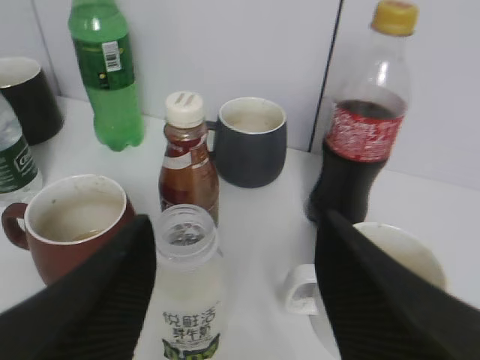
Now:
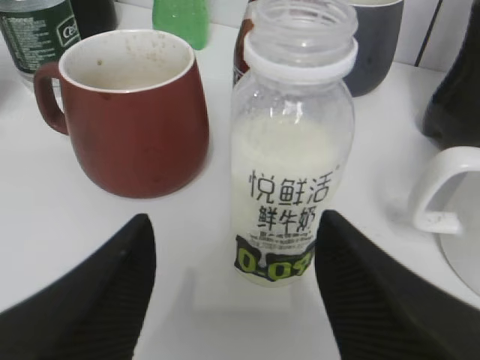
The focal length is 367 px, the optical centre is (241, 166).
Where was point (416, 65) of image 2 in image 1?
[309, 151]
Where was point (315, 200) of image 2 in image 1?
[207, 321]
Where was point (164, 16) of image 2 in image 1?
[104, 130]
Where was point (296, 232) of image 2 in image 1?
[199, 338]
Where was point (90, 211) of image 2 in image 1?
hidden
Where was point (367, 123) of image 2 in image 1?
[268, 212]
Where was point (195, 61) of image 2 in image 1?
[128, 203]
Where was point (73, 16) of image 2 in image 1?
[26, 145]
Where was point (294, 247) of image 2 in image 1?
[201, 345]
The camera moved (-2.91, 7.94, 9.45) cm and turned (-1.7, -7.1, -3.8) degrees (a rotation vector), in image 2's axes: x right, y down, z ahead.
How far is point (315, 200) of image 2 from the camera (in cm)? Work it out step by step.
Match in image 1: (207, 321)
Lens distortion: small
With the camera's turn undone = (207, 321) rotated by (1.7, 7.1, 3.8) degrees = (243, 306)
Parallax in y = 306 - 200 = 106 px
Pixels from centre = 306 - 166 = 140 px
Depth = (focal length * move down - pixels from centre * move ahead) / parallax = (367 * 7.94 - 140 * 9.45) / 106 = (2913.98 - 1323) / 106 = 1590.98 / 106 = 15.0 cm
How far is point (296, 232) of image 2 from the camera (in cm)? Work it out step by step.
Match in image 1: (199, 338)
Lens distortion: small
With the camera's turn undone = (199, 338) rotated by (1.7, 7.1, 3.8) degrees = (234, 322)
Parallax in y = 322 - 232 = 90 px
Pixels from centre = 322 - 166 = 156 px
Depth = (focal length * move down - pixels from centre * move ahead) / parallax = (367 * 7.94 - 156 * 9.45) / 90 = (2913.98 - 1474.2) / 90 = 1439.78 / 90 = 16.0 cm
